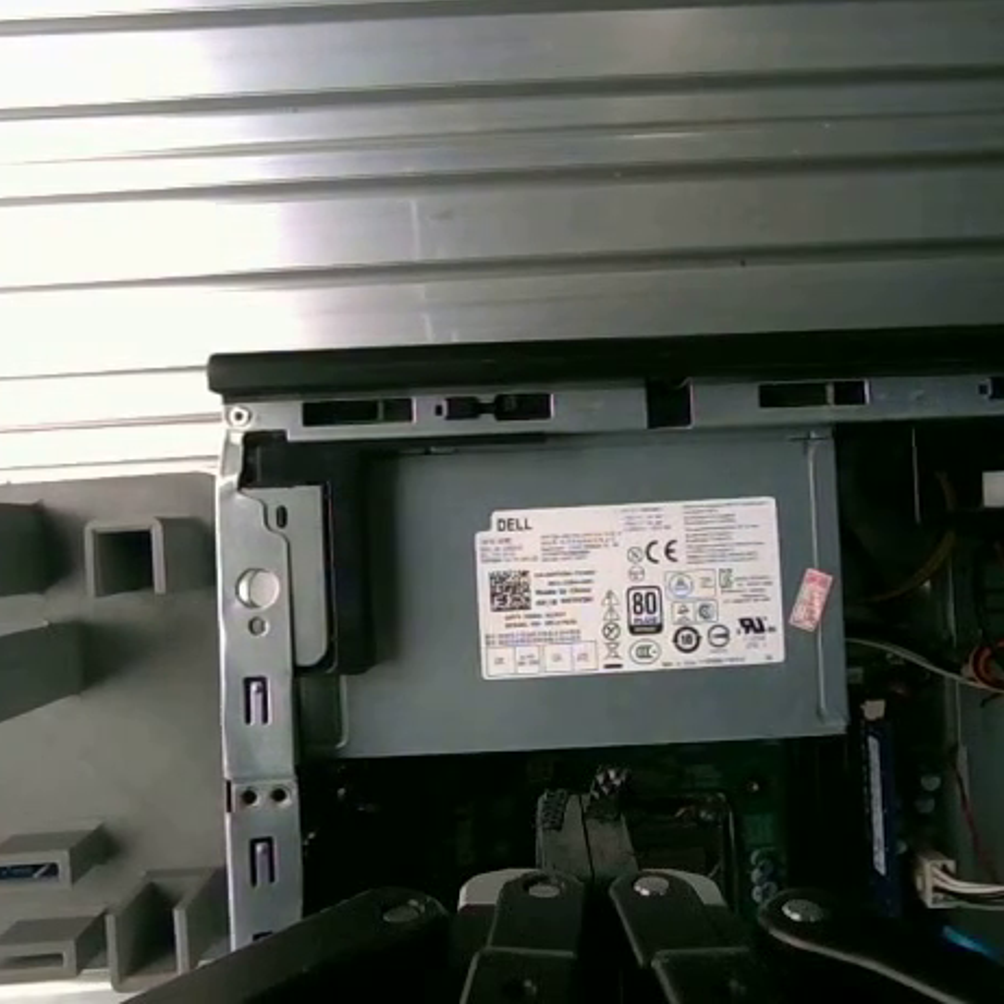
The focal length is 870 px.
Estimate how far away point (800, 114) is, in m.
0.381
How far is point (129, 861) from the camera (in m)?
0.361
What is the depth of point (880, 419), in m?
0.212
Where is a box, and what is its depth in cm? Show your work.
Location: (595, 615)
Edges: (339, 599), (833, 584)
Apparent size = sqrt((833 - 339)**2 + (599 - 584)**2) = 494 px
Physical size ~ 12.4 cm
Distance = focal length * physical size / apparent size = 870 * 12.4 / 494 = 21.8 cm
